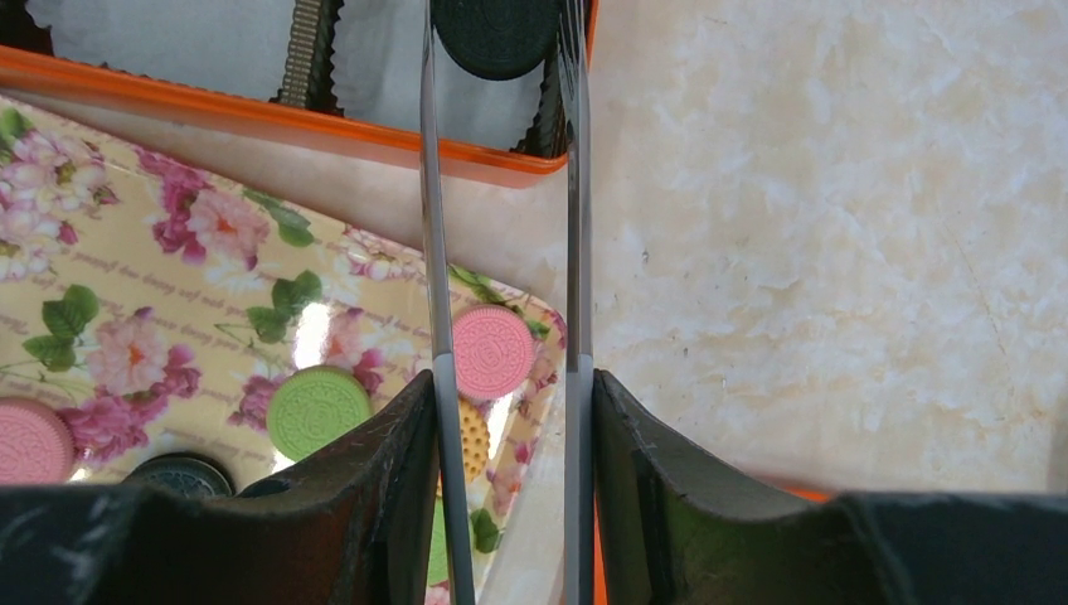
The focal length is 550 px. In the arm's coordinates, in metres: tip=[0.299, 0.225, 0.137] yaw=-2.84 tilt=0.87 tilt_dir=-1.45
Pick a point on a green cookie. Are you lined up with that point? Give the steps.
Green cookie: at (320, 402)
Where the gripper would land if lowered straight down: (473, 344)
Gap right in the image ≈ -0.069 m
Gap up in the image ≈ -0.026 m
Image right, in the arm's axes = (cos(yaw), sin(yaw)) = (cos(-2.84), sin(-2.84)) = (-0.955, -0.297)
Image up, in the arm's axes = (-sin(yaw), cos(yaw)) = (0.297, -0.955)
Move = gap right × image right + gap up × image up = -0.069 × (-0.955, -0.297) + (-0.026) × (0.297, -0.955) = (0.058, 0.045) m
New position = tip + move = (0.299, 0.225) + (0.058, 0.045) = (0.357, 0.270) m
Distance to move = √(0.058² + 0.045²) = 0.073 m
Lined up (within 0.02 m)? 0.073 ≥ 0.02, so no
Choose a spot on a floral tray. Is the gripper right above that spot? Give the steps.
Floral tray: at (187, 289)
Where the gripper would land if lowered straight down: (473, 344)
Gap right in the image ≈ -0.125 m
Gap up in the image ≈ 0.025 m
Image right, in the arm's axes = (cos(yaw), sin(yaw)) = (cos(-2.84), sin(-2.84)) = (-0.955, -0.297)
Image up, in the arm's axes = (-sin(yaw), cos(yaw)) = (0.297, -0.955)
Move = gap right × image right + gap up × image up = -0.125 × (-0.955, -0.297) + 0.025 × (0.297, -0.955) = (0.127, 0.013) m
New position = tip + move = (0.299, 0.225) + (0.127, 0.013) = (0.426, 0.238) m
Distance to move = √(0.127² + 0.013²) = 0.128 m
Lined up (within 0.02 m)? 0.128 ≥ 0.02, so no
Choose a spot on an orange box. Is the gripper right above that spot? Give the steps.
Orange box: at (34, 72)
Where the gripper would land if lowered straight down: (473, 344)
Gap right in the image ≈ -0.152 m
Gap up in the image ≈ 0.095 m
Image right, in the arm's axes = (cos(yaw), sin(yaw)) = (cos(-2.84), sin(-2.84)) = (-0.955, -0.297)
Image up, in the arm's axes = (-sin(yaw), cos(yaw)) = (0.297, -0.955)
Move = gap right × image right + gap up × image up = -0.152 × (-0.955, -0.297) + 0.095 × (0.297, -0.955) = (0.173, -0.046) m
New position = tip + move = (0.299, 0.225) + (0.173, -0.046) = (0.472, 0.179) m
Distance to move = √(0.173² + (-0.046)²) = 0.179 m
Lined up (within 0.02 m)? 0.179 ≥ 0.02, so no
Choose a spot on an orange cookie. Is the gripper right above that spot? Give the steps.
Orange cookie: at (469, 431)
Where the gripper would land if lowered straight down: (473, 344)
Gap right in the image ≈ -0.018 m
Gap up in the image ≈ -0.002 m
Image right, in the arm's axes = (cos(yaw), sin(yaw)) = (cos(-2.84), sin(-2.84)) = (-0.955, -0.297)
Image up, in the arm's axes = (-sin(yaw), cos(yaw)) = (0.297, -0.955)
Move = gap right × image right + gap up × image up = -0.018 × (-0.955, -0.297) + (-0.002) × (0.297, -0.955) = (0.017, 0.007) m
New position = tip + move = (0.299, 0.225) + (0.017, 0.007) = (0.316, 0.232) m
Distance to move = √(0.017² + 0.007²) = 0.018 m
Lined up (within 0.02 m)? 0.018 < 0.02, so yes
